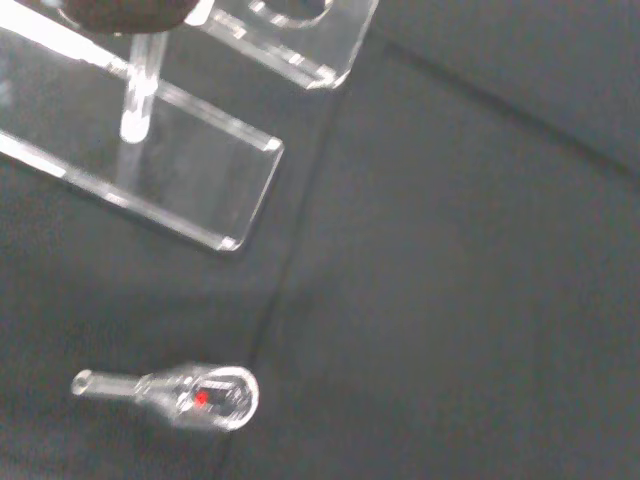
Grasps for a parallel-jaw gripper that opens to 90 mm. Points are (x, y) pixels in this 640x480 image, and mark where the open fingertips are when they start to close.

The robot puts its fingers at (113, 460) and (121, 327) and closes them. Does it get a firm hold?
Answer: No

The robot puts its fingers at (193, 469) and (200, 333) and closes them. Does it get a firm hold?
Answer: Yes

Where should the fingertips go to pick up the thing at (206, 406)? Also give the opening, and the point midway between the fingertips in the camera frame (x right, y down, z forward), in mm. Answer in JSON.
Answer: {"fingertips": [[191, 440], [204, 358]], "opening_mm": 50, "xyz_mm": [-78, 98, 382]}

